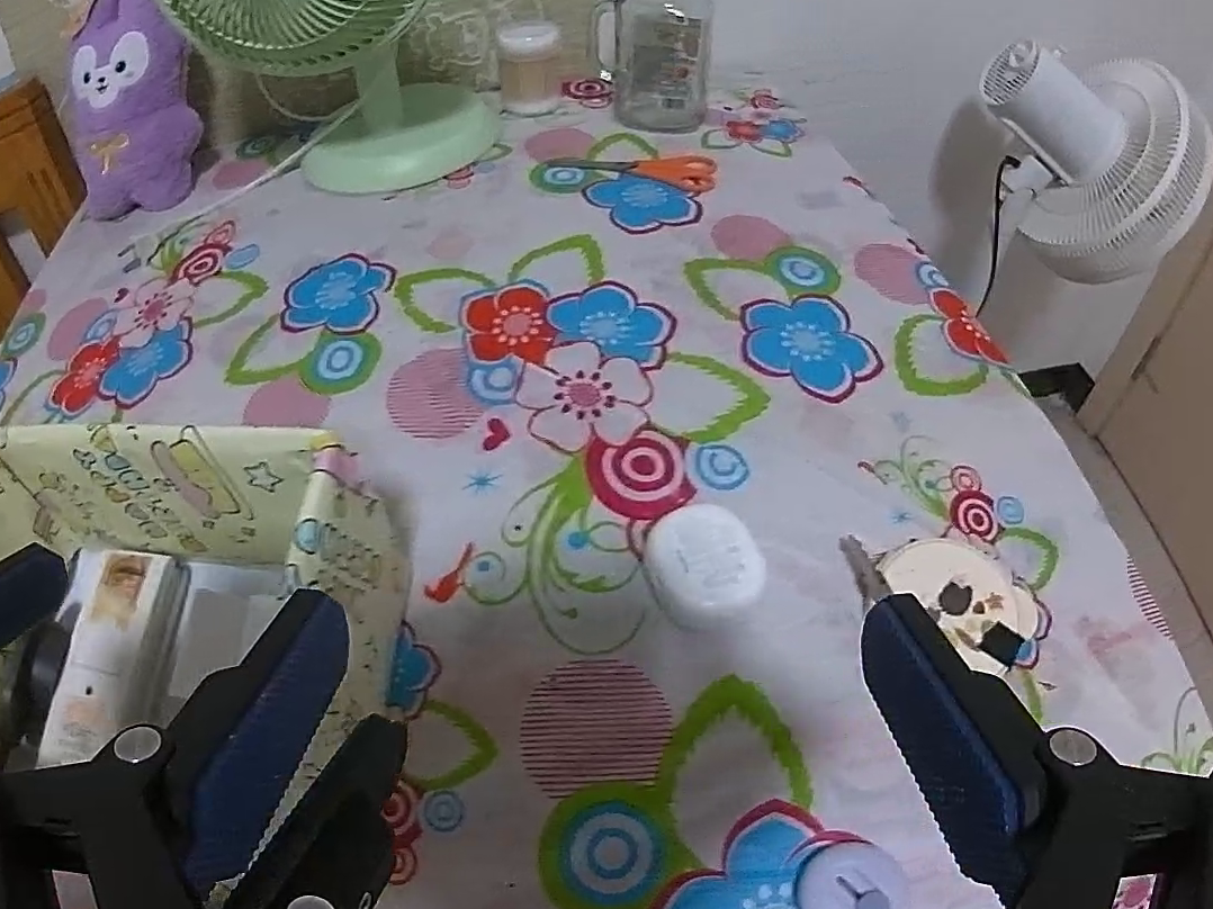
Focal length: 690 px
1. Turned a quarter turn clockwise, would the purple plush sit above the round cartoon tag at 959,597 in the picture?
Yes
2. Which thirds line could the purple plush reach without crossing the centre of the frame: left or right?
Left
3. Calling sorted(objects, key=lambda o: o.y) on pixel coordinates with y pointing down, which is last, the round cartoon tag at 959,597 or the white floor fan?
The round cartoon tag
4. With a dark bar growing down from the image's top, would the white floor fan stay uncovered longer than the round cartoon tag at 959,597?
No
